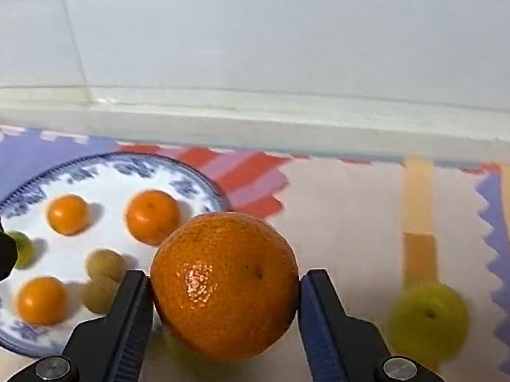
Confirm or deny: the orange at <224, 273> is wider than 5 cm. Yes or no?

No.

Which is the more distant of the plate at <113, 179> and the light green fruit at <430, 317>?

The plate.

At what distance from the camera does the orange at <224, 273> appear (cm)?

10.9 cm.

